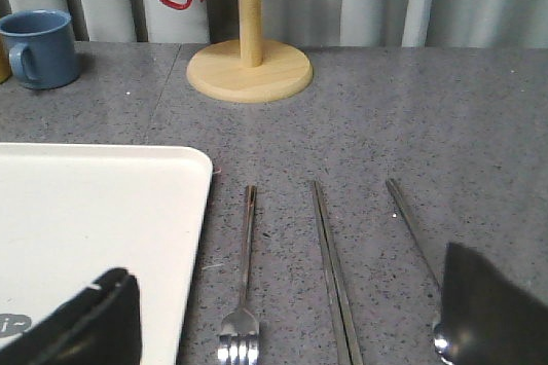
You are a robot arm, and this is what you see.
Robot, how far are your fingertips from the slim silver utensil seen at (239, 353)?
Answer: roughly 20.5 cm
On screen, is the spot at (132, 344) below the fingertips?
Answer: yes
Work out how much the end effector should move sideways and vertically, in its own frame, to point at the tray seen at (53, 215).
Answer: left: 18.5 cm; down: 10.8 cm
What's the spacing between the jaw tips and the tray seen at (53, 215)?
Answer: roughly 33.7 cm
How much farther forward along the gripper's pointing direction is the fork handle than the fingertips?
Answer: roughly 29.0 cm
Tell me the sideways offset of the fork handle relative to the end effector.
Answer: left: 3.4 cm
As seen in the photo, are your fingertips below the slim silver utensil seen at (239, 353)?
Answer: no
